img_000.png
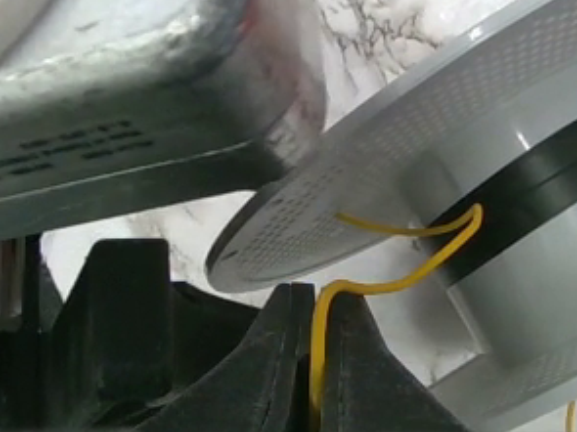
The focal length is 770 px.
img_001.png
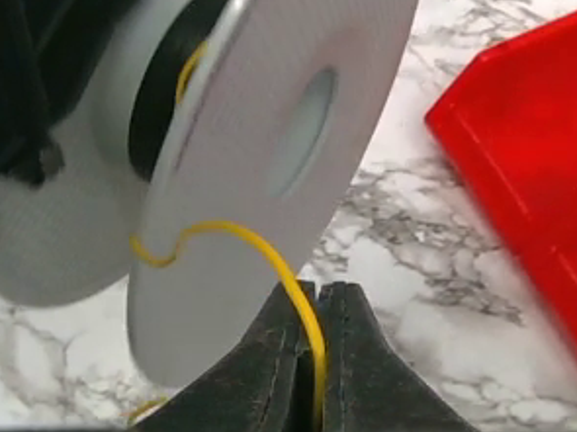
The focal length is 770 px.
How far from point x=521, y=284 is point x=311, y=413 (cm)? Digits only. 44.5
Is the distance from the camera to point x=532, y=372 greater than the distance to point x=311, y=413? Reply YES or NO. YES
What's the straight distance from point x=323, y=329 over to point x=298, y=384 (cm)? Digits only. 2.1
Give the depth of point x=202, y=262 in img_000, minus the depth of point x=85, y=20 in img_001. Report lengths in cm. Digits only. 15.6
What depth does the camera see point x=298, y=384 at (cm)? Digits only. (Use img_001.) 9.4
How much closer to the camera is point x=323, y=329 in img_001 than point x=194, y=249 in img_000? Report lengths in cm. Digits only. 26.1
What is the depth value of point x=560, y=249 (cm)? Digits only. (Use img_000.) 18.7
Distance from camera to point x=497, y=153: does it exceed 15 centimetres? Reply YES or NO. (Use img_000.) YES
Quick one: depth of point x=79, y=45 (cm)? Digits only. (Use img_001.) 21.4
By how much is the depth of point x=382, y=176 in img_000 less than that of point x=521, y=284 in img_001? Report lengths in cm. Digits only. 31.5
